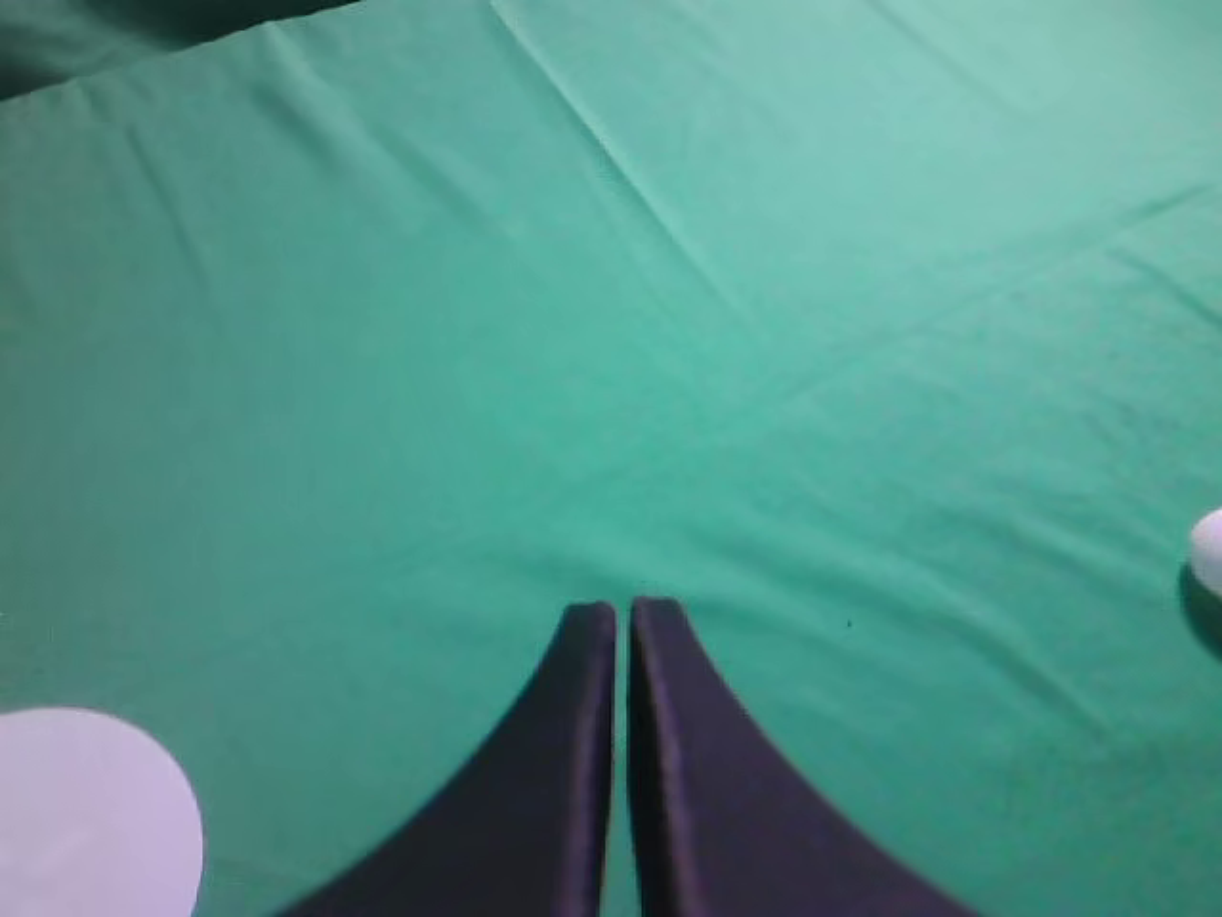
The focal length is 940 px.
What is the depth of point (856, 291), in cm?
47.6
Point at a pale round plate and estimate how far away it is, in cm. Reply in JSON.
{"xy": [86, 812], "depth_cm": 33.0}
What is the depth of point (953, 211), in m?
0.51
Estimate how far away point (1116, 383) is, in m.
0.45
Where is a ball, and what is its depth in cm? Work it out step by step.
Pixel: (1207, 547)
Endpoints: (1205, 516), (1205, 587)
Apparent span = 587 - 516 = 71 px
Actual span: about 2.9 cm
Depth = focal length * actual span / apparent span = 940 * 2.9 / 71 = 38.4 cm
